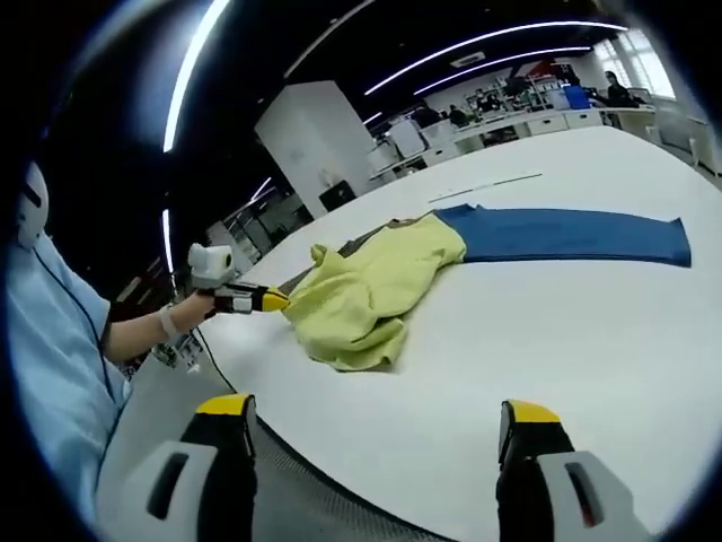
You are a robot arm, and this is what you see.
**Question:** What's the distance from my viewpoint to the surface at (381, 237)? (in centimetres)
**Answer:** 47.1 cm

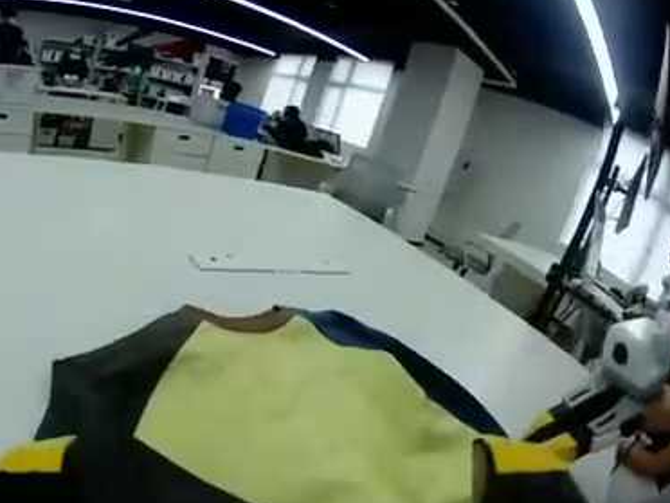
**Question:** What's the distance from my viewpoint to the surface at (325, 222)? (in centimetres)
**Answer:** 98.1 cm

